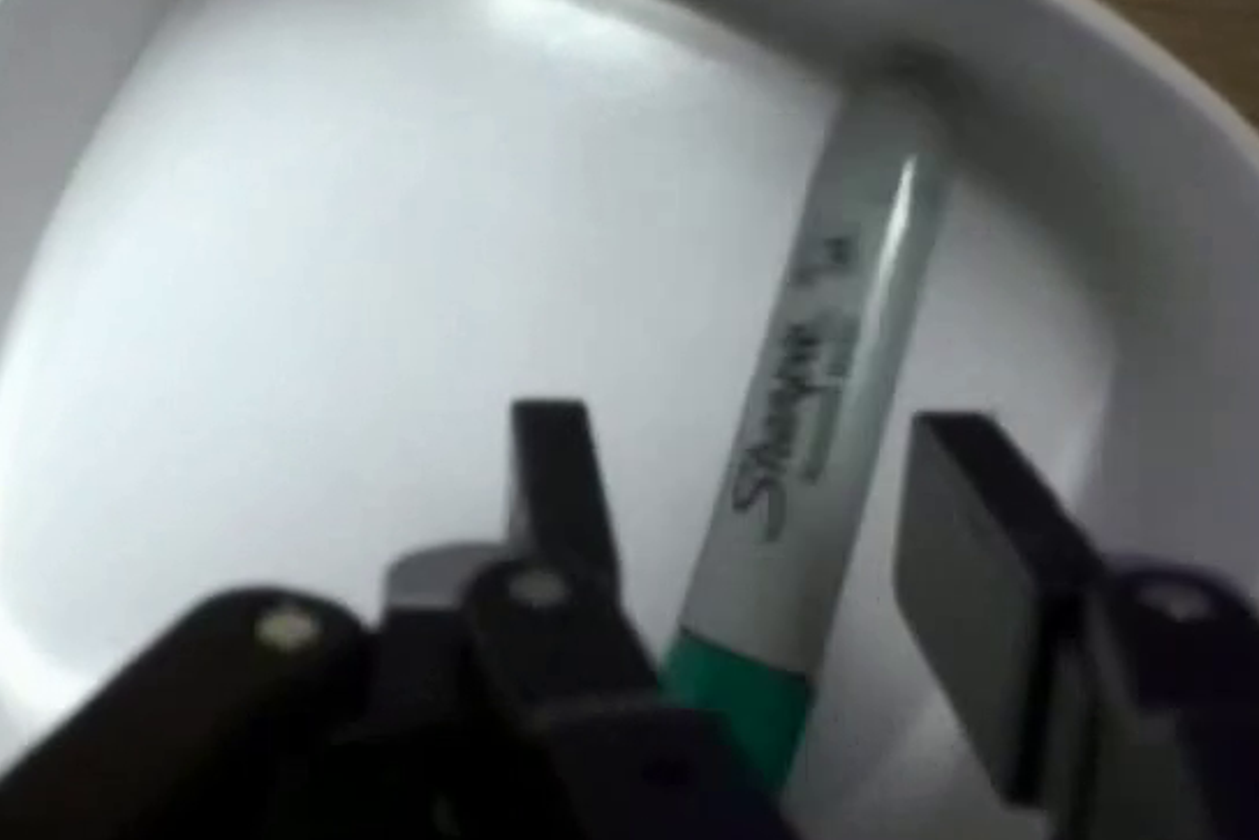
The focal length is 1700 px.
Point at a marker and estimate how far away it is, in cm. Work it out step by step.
Location: (806, 413)
Opposite edges: (745, 415), (876, 452)
Span in pixels = √((876 − 745)² + (452 − 415)²) = 136 px
Real span ≈ 1.9 cm
Depth = focal length × real span ÷ span in pixels = 1700 × 1.9 ÷ 136 = 23.8 cm
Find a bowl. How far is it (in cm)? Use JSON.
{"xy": [306, 244], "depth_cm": 26.1}
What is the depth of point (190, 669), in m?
0.115
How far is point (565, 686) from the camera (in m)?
0.113
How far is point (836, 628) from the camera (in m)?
0.261
